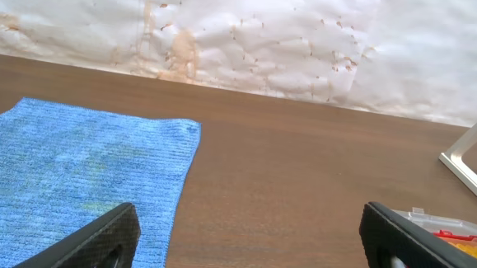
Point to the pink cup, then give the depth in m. I can't see the pink cup here.
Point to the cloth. (67, 169)
